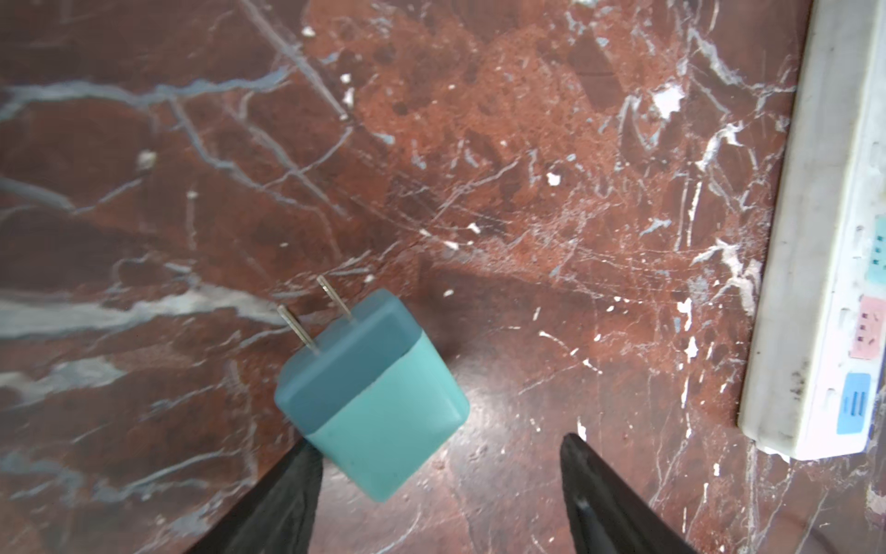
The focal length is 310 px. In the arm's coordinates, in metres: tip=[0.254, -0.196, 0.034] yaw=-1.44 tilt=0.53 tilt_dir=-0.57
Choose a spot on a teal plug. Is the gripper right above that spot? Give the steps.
Teal plug: pixel (370, 395)
Going straight down, the gripper lands at: (438, 454)
Gap right in the picture ~ -0.020 m
Gap up in the picture ~ 0.021 m
Picture right, in the arm's axes = (cos(yaw), sin(yaw)) = (cos(-1.44), sin(-1.44)) = (0.130, -0.991)
Picture up, in the arm's axes = (-sin(yaw), cos(yaw)) = (0.991, 0.130)
Move = gap right * picture right + gap up * picture up = -0.020 * (0.130, -0.991) + 0.021 * (0.991, 0.130) = (0.018, 0.023) m
Goal = tip + move = (0.254, -0.196) + (0.018, 0.023) = (0.272, -0.173) m
Length of the move = sqrt(0.018**2 + 0.023**2) = 0.029 m
Lined up (within 0.02 m)? 0.029 >= 0.02, so no
